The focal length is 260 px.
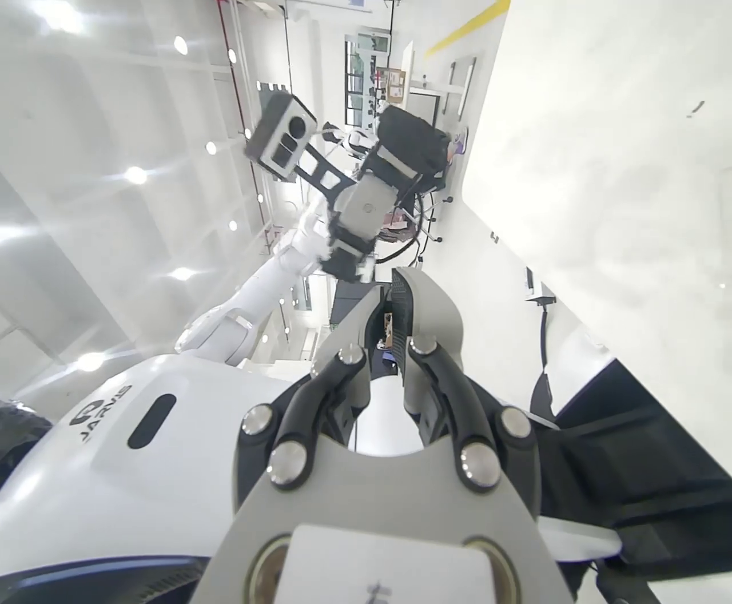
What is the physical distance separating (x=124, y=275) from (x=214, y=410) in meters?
5.387

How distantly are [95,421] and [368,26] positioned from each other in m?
7.863

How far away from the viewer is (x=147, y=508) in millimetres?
278

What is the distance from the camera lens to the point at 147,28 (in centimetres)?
432.1

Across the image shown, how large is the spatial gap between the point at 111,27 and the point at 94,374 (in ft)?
17.213

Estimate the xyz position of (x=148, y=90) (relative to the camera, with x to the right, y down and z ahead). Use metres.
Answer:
(-4.085, -3.282, 4.355)

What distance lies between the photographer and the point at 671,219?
0.719ft

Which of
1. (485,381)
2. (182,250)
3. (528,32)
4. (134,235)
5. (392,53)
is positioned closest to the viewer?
(528,32)

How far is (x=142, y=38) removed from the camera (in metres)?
4.249

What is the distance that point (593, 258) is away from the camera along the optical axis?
290 millimetres

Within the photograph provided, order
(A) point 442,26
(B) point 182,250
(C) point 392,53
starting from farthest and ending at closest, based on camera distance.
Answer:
1. (C) point 392,53
2. (B) point 182,250
3. (A) point 442,26

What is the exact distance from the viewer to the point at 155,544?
274 mm

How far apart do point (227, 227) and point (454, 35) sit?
561.5cm

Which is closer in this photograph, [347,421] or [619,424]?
[347,421]

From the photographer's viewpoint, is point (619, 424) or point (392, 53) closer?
point (619, 424)

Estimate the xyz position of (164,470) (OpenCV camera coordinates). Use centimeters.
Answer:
(-26.3, 22.2, 30.1)

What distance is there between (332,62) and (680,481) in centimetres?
802.5

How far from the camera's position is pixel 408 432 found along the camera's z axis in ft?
1.205

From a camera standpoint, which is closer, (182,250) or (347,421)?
(347,421)

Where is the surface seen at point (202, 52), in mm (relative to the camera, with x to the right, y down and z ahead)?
(-3874, -4791, 5319)

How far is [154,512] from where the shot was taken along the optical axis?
27.9 cm

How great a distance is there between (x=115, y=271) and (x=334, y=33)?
253.72 inches

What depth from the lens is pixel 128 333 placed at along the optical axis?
4.103 meters
